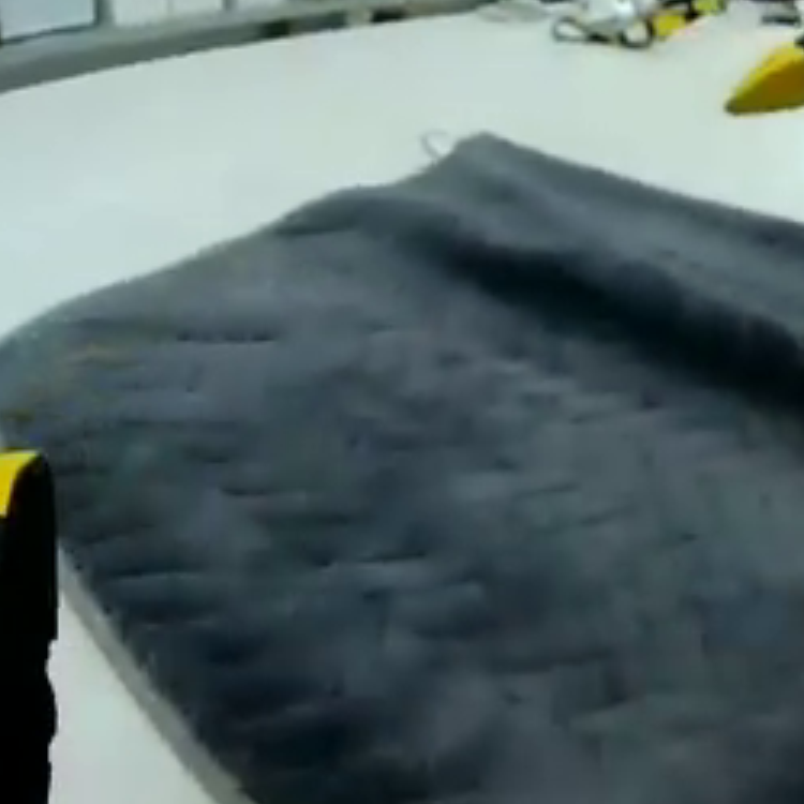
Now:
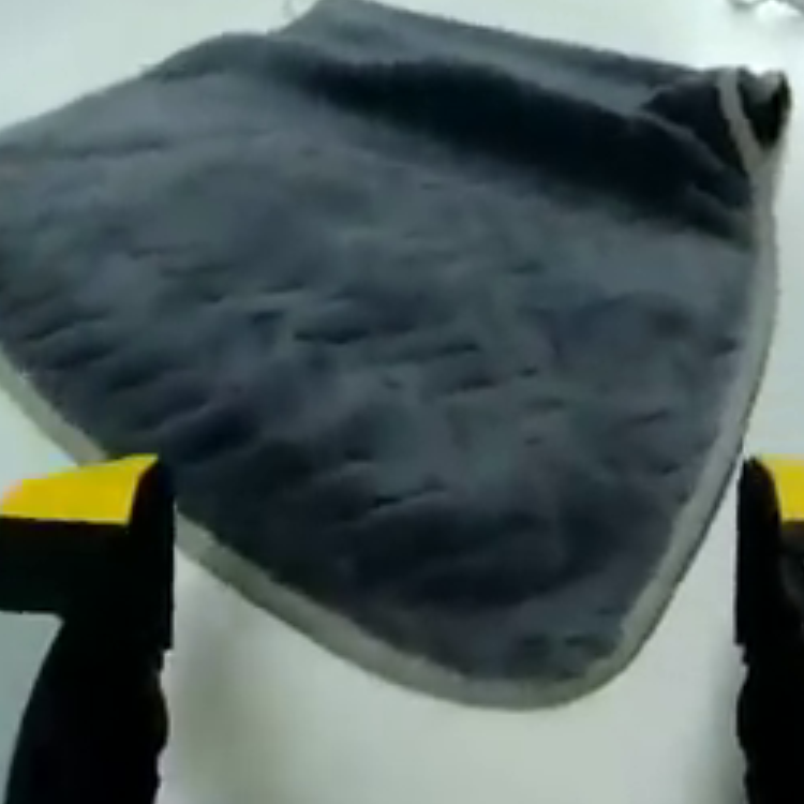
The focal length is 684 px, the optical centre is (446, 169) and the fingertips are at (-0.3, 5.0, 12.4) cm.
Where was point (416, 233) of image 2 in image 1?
[557, 486]
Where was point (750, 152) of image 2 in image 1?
out of view
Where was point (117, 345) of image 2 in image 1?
[210, 606]
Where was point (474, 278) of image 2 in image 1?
[619, 554]
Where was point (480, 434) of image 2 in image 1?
[616, 762]
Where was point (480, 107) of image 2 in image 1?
[636, 310]
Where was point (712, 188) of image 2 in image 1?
out of view
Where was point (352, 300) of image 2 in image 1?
[480, 585]
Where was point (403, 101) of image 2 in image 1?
[550, 291]
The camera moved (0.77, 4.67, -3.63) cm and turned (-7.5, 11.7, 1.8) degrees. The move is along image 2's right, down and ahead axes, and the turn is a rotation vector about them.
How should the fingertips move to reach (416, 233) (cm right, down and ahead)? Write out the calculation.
In image 1: (557, 486)
Lens distortion: too large to triangulate
Estimated depth ~ 23.6 cm
Right of the camera = (x - centre x) * depth / focal length = (416 - 446) * 23.6 / 684 = -1.0 cm
Down from the camera = (y - centre y) * depth / focal length = (233 - 169) * 23.6 / 684 = 2.2 cm
From the fingertips = (right, down, depth) - fingertips = (-1.0, 2.2, 23.6) - (-0.3, 5.0, 12.4) = (-0.7, -2.8, 11.2) cm
Between the fingers? no
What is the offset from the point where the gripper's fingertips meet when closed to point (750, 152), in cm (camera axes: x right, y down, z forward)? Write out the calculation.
In image 1: out of view, so can't triangulate
Estimated depth ~ 27.2 cm
Right of the camera ~ 13.0 cm
Down from the camera ~ -0.7 cm
From the fingertips = (right, down, depth) - fingertips = (13.0, -0.7, 27.2) - (-0.3, 5.0, 12.4) = (13.3, -5.7, 14.8) cm
Between the fingers? no
